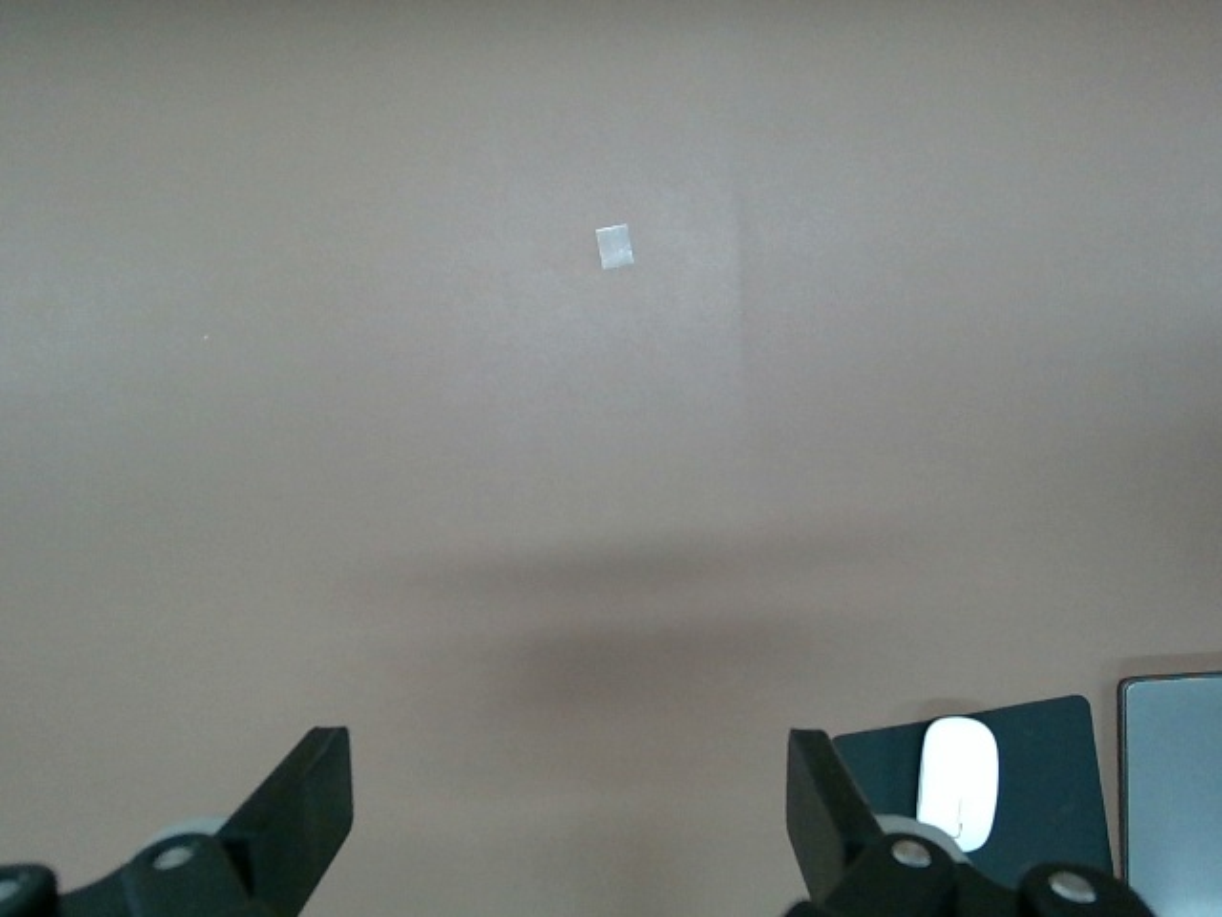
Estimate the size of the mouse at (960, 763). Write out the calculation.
Physical span ≈ 9.2 cm
Edges: (954, 836), (964, 717)
Span in pixels = √((964 - 954)² + (836 - 717)²) = 119 px
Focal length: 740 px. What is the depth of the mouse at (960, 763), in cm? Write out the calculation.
Distance from the camera = focal length × physical span / span in pixels = 740 × 9.2 / 119 = 57.2 cm
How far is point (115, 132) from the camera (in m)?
0.55
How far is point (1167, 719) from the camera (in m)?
0.56
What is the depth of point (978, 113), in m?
0.52
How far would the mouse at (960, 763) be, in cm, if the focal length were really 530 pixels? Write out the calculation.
Distance from the camera = focal length × physical span / span in pixels = 530 × 9.2 / 119 = 41.0 cm
